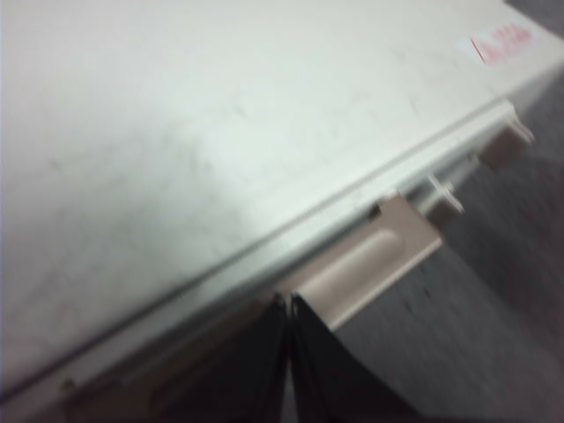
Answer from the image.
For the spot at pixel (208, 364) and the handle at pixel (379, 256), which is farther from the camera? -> The handle at pixel (379, 256)
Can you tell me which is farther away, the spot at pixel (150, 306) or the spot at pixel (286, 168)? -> The spot at pixel (286, 168)
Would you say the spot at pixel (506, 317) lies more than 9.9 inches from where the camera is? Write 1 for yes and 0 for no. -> 1
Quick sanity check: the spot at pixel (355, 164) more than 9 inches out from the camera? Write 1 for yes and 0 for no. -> 0
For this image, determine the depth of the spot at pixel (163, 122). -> Approx. 5.5 inches
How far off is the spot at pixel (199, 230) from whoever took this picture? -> Approx. 4.7 inches
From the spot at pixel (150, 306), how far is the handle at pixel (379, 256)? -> Approx. 3.0 inches
